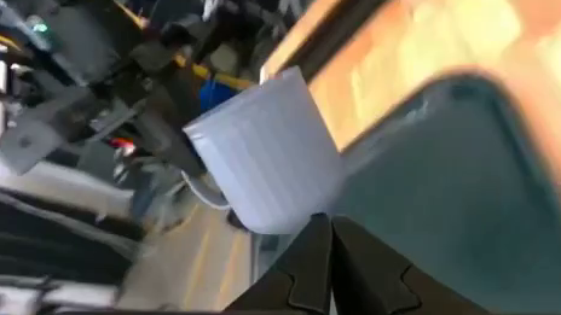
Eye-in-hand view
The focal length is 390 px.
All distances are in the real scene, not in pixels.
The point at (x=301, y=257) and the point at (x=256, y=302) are 1.8 cm apart.
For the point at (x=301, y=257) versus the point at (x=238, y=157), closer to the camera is the point at (x=301, y=257).
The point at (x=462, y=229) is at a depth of 29.6 cm.
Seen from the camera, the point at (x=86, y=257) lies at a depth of 425.6 cm.
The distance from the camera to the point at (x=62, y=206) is 433.8 cm.
